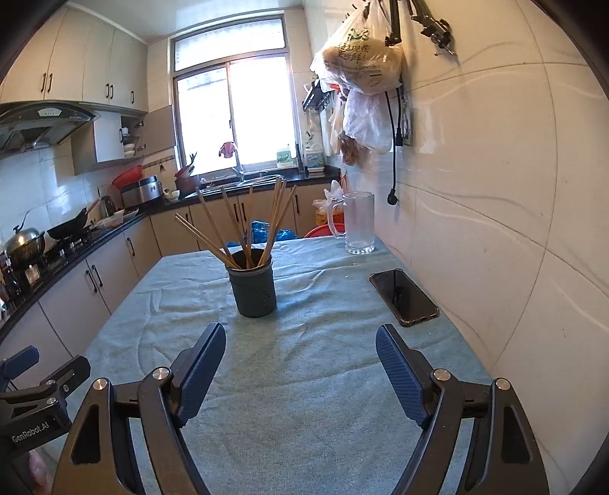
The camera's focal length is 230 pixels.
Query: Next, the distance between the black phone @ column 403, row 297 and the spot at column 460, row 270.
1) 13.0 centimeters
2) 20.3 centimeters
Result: 2
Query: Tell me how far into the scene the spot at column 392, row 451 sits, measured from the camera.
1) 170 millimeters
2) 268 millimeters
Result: 1
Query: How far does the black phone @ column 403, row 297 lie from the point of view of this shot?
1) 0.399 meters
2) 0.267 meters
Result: 1
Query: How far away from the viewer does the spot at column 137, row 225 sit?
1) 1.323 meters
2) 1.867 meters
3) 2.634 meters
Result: 1
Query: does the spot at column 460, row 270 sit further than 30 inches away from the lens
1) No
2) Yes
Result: 1
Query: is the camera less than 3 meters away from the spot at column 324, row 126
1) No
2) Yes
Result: 2
